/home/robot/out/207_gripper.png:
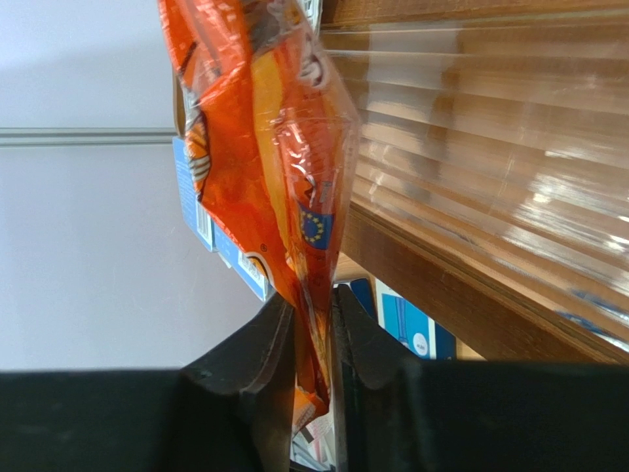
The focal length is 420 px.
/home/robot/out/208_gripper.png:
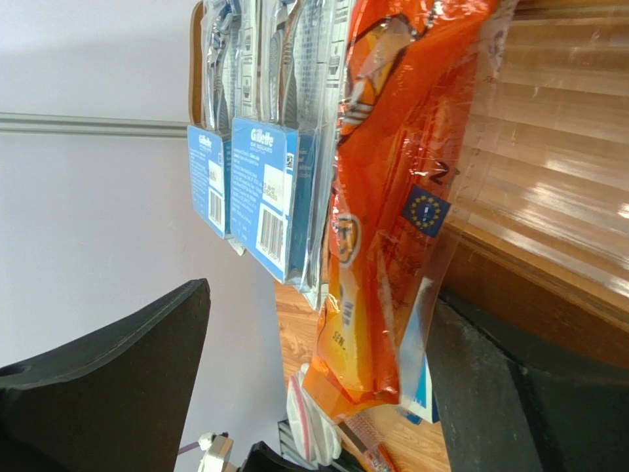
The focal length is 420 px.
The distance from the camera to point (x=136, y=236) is 0.931 metres.
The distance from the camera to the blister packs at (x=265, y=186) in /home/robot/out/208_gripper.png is 0.210 metres.
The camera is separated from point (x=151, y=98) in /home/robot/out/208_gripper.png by 0.873 metres.
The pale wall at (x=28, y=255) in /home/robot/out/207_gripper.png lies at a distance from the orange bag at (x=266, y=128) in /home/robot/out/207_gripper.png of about 0.920 metres.
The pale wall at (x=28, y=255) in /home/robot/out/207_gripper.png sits 0.836 metres from the camera.
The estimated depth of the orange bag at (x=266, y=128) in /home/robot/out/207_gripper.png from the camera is 0.108 metres.
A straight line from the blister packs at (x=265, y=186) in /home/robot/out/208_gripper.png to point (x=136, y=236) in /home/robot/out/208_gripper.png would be 0.810 metres long.
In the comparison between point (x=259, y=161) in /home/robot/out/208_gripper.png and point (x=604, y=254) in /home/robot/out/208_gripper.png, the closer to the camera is point (x=604, y=254) in /home/robot/out/208_gripper.png.
